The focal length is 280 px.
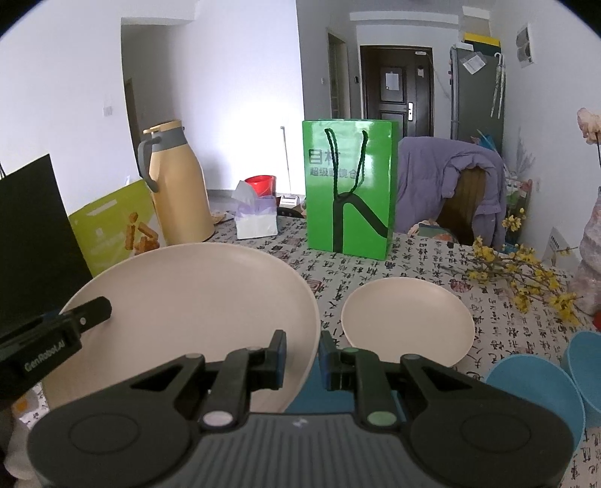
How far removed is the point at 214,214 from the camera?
81.6 centimetres

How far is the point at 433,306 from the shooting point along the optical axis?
42.5 centimetres

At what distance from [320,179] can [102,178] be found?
260.4cm

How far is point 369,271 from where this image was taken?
1.754ft

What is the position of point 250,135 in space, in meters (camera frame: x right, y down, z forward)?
(-0.576, -1.542, 2.880)

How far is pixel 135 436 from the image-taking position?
0.043 meters

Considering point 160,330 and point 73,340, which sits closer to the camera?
point 73,340

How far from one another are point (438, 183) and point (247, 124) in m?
2.498

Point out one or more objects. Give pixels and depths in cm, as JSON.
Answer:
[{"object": "smaller cream plate", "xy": [408, 323], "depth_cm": 40.8}, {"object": "green bag", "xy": [349, 187], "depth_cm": 51.4}, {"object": "large cream plate", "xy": [188, 300], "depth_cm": 20.0}]

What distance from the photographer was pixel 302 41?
6.869 feet

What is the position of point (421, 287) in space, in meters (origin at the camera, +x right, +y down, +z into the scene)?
(0.204, 0.028, 0.444)

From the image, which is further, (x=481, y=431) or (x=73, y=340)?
(x=73, y=340)

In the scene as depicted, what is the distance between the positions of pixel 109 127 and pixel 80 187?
640 millimetres

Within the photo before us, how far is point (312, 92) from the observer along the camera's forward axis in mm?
2570

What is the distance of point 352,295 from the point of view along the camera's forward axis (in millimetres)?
432

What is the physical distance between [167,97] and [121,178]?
1.634m

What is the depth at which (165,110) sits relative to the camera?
122.97 inches

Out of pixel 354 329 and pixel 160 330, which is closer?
pixel 160 330
